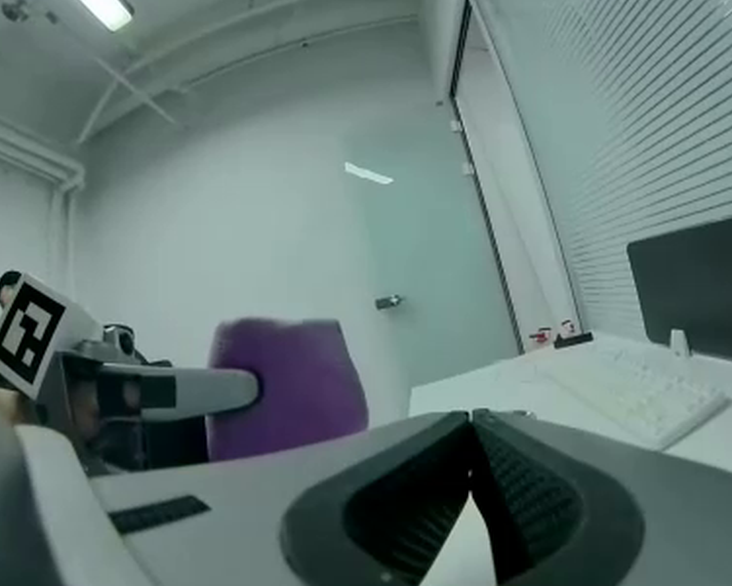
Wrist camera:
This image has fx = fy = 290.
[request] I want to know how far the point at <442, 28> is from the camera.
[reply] approx. 143 centimetres
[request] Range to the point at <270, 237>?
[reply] approx. 232 centimetres
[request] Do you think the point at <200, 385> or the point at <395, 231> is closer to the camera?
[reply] the point at <200, 385>
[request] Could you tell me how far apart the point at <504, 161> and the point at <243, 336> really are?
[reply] approx. 230 centimetres
